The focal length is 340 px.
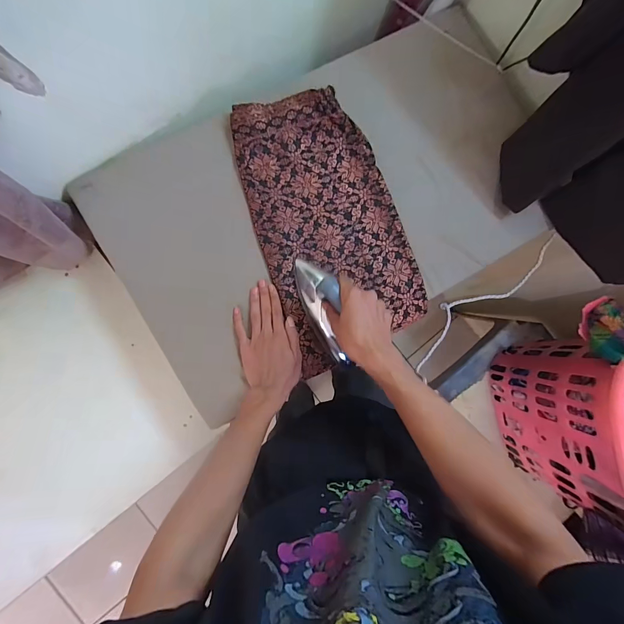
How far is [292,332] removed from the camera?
560 mm

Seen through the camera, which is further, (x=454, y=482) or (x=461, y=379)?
(x=461, y=379)

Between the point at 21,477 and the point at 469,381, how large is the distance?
1.135 m

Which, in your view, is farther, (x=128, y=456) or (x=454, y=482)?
(x=128, y=456)

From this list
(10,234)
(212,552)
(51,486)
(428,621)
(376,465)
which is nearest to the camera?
(428,621)

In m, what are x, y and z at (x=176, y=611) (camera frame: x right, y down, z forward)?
(-0.105, 0.232, 0.260)

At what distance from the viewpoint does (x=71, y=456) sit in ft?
2.476

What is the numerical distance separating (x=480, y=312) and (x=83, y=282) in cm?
147.1

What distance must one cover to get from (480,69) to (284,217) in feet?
1.568

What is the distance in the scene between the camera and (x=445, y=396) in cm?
101.5

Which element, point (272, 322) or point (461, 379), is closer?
point (272, 322)

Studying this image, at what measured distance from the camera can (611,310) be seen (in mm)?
643

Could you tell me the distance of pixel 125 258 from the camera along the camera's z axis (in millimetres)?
599

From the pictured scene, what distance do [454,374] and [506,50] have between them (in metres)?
0.796

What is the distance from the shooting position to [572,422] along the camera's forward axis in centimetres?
70.3

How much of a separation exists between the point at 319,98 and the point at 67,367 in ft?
2.454

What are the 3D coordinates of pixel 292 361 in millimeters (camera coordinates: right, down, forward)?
(-32, 81, 544)

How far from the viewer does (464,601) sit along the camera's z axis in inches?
9.14

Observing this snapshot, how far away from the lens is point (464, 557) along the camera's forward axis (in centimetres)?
28.2

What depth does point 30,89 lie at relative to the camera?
34.4 centimetres

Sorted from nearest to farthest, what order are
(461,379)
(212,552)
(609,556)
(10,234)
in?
(212,552), (10,234), (609,556), (461,379)

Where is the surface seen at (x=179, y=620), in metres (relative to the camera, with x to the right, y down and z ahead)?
(-0.100, 0.233, 0.254)

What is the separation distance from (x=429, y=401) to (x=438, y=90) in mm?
583
